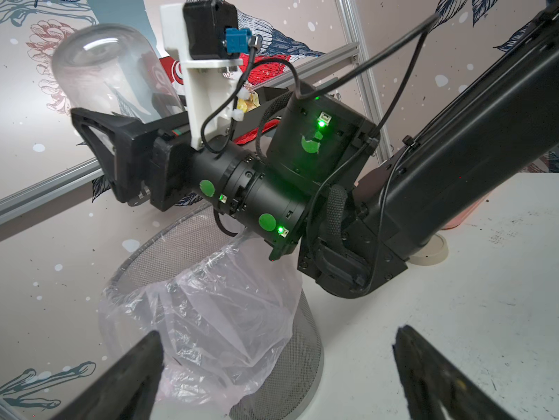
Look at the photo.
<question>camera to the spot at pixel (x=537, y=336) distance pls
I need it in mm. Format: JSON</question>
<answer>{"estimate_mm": 305}</answer>
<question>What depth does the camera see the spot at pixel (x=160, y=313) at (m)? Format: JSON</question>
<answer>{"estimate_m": 0.179}</answer>
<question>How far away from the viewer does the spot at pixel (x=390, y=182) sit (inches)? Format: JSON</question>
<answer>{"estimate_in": 7.0}</answer>
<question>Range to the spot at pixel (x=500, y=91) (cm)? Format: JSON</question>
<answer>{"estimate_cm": 14.5}</answer>
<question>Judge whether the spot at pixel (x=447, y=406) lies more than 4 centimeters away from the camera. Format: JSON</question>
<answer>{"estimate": true}</answer>
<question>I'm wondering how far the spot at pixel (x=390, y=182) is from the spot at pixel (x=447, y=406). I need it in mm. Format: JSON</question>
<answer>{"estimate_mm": 136}</answer>
